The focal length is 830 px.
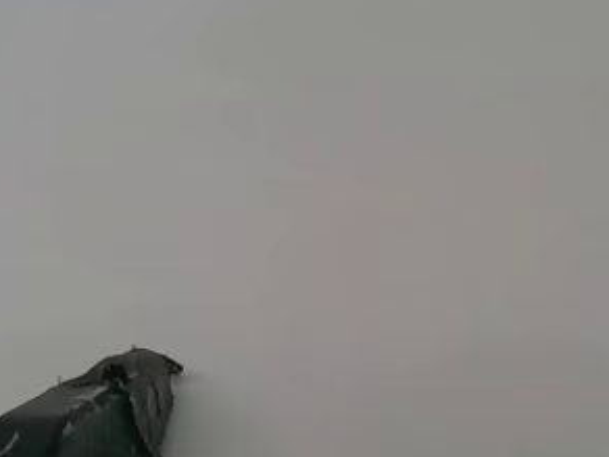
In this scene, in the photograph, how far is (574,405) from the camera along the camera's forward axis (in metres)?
0.10

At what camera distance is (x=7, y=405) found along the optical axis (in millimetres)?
107

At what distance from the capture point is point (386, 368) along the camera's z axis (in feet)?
0.35

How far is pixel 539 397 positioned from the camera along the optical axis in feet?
0.34

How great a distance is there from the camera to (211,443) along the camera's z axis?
0.10 m

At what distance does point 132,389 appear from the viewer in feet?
0.30

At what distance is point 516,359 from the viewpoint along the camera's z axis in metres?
0.11

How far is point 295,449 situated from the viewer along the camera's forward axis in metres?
0.10

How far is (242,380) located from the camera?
0.11 m
